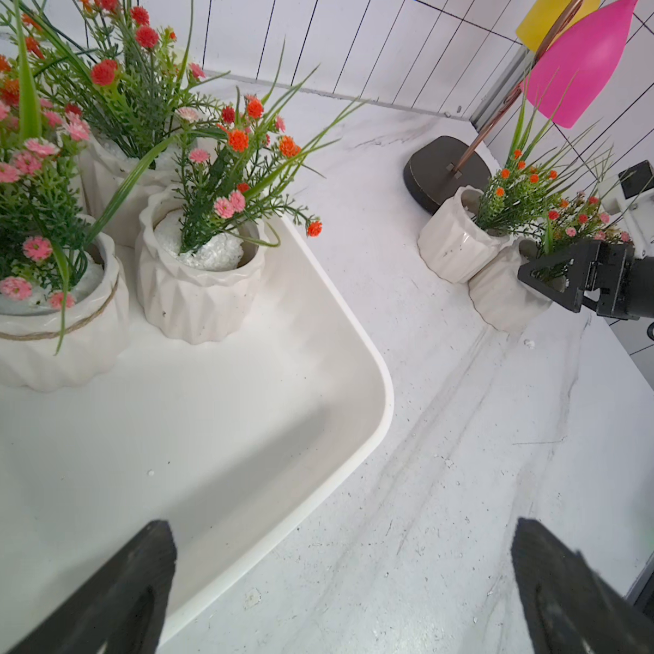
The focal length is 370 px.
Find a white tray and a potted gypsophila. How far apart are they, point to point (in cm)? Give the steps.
White tray: at (21, 484), depth ≈ 21.4 cm
Potted gypsophila: at (206, 230), depth ≈ 22.1 cm
Difference in the image plane ≈ 17.6 cm
Depth difference = 22.1 − 21.4 = 0.7 cm
Total distance = √(difference in the image plane² + depth difference²) = √(17.6² + 0.7²) = 17.6 cm
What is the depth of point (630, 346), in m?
0.670
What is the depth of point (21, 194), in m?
0.159
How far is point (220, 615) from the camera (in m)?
0.229
